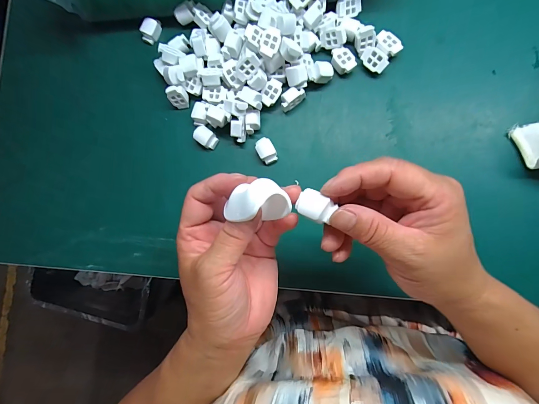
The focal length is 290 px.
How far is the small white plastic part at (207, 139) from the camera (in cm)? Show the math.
Endpoints: (194, 129), (216, 146)
Actual span ≈ 3.0 cm
Span in pixels = √((216 - 194)² + (146 - 129)²) = 28 px
Distance from the camera = focal length × actual span / span in pixels = 290 × 3.0 / 28 = 31.1 cm
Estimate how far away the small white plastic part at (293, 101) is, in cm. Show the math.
Endpoints: (281, 107), (304, 89)
Actual span ≈ 3.0 cm
Span in pixels = √((304 - 281)² + (107 - 89)²) = 29 px
Distance from the camera = focal length × actual span / span in pixels = 290 × 3.0 / 29 = 30.0 cm
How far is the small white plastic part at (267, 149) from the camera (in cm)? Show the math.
Endpoints: (259, 139), (272, 163)
Actual span ≈ 2.9 cm
Span in pixels = √((272 - 259)² + (163 - 139)²) = 27 px
Distance from the camera = focal length × actual span / span in pixels = 290 × 2.9 / 27 = 31.1 cm
